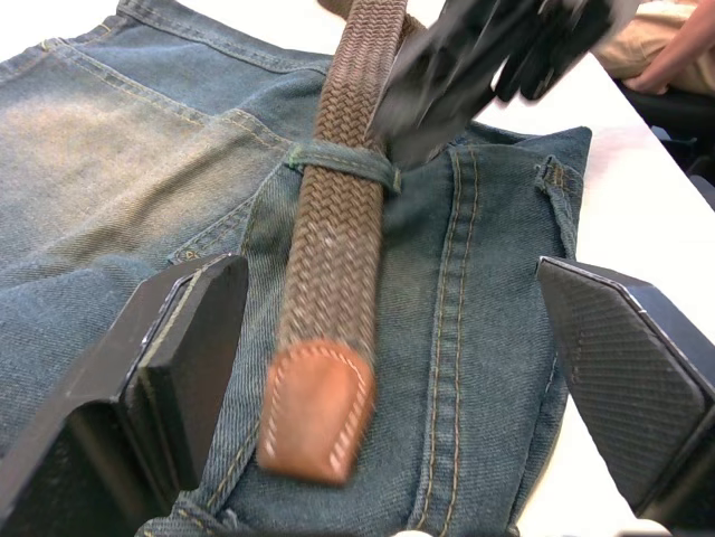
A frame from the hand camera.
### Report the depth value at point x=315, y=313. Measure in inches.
6 inches.

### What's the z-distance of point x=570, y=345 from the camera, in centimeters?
9 centimeters.

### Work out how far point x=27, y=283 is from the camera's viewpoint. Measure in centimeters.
16 centimeters.

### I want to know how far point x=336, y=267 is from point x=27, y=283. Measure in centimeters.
12 centimeters.

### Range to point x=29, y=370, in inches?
5 inches.

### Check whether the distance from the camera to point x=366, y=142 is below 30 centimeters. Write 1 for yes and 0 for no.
1

